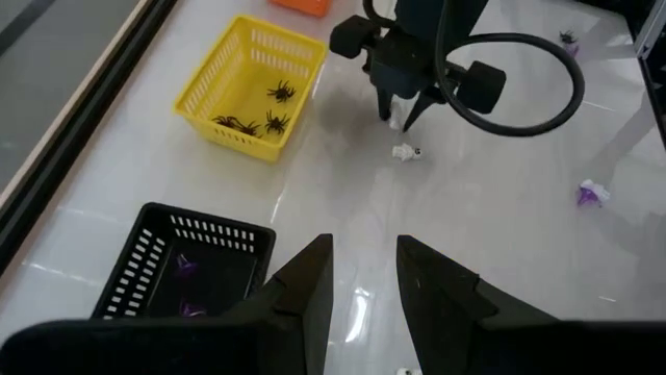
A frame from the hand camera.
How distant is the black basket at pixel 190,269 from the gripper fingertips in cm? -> 24.9 centimeters
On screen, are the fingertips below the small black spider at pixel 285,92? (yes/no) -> yes
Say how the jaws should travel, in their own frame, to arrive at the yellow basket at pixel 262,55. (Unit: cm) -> 10.0 centimeters to the left / 7.0 centimeters up / 34.3 centimeters forward
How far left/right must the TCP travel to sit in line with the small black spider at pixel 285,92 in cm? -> 7.2 centimeters to the left
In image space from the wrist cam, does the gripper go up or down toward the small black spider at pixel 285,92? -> up
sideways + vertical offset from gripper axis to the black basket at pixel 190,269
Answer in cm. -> 14.3 centimeters to the left / 11.6 centimeters down
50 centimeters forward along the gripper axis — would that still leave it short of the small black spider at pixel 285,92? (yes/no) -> no
